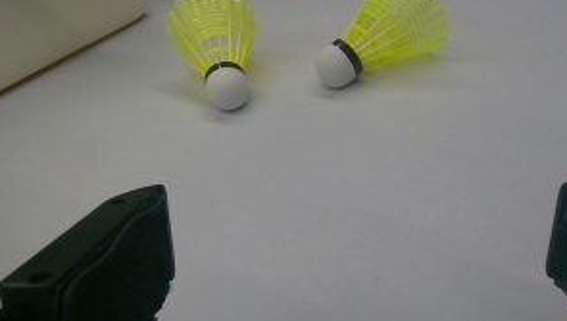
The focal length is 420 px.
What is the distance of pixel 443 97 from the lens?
24.1cm

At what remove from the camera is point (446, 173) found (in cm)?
19.2

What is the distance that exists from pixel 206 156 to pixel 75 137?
0.345ft

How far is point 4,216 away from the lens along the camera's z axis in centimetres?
23.6

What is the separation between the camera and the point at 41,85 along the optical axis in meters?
0.369

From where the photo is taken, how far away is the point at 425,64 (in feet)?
0.904

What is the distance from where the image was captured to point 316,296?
0.511 feet

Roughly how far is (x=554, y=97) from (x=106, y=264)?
0.240 metres

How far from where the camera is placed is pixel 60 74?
14.92 inches

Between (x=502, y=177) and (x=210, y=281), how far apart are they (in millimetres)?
137

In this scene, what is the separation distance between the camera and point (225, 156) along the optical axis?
0.780ft

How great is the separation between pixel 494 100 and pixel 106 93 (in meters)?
0.275

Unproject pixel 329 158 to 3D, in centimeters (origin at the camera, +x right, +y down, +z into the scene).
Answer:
(2.5, -0.1, 21.8)

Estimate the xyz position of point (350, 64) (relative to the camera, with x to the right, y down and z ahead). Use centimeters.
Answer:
(4.2, -5.9, 25.8)

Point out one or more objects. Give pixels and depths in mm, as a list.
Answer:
- white rectangular bin (14, 8): 352 mm

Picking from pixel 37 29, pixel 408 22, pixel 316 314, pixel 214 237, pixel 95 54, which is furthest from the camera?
pixel 95 54

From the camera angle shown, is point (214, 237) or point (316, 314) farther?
point (214, 237)

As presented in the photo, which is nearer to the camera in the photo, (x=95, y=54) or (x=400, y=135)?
(x=400, y=135)
